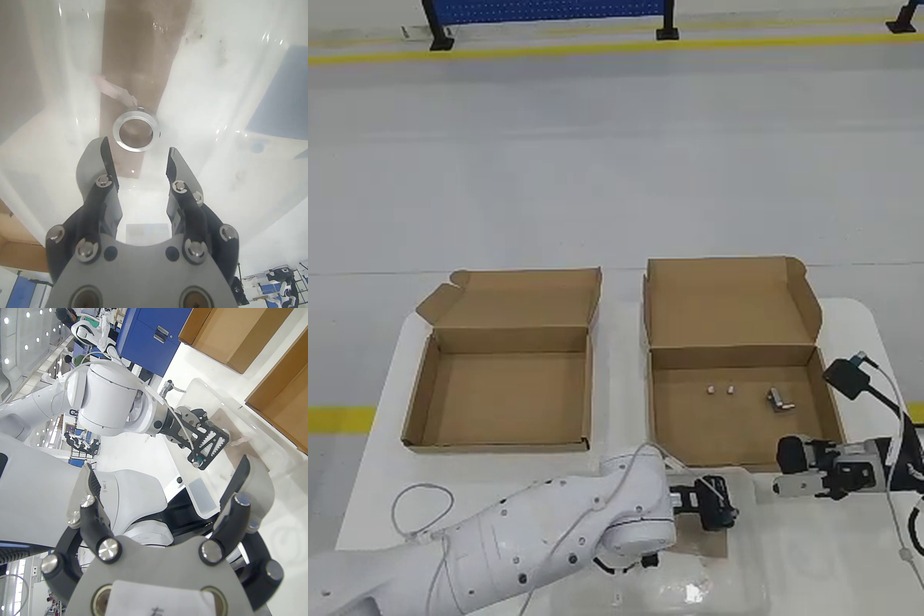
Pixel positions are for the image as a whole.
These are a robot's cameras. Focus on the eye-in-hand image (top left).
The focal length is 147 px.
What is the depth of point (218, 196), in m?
0.244
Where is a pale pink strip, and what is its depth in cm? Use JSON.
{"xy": [113, 90], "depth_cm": 14.3}
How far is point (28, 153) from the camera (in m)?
0.191
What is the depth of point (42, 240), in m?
0.364
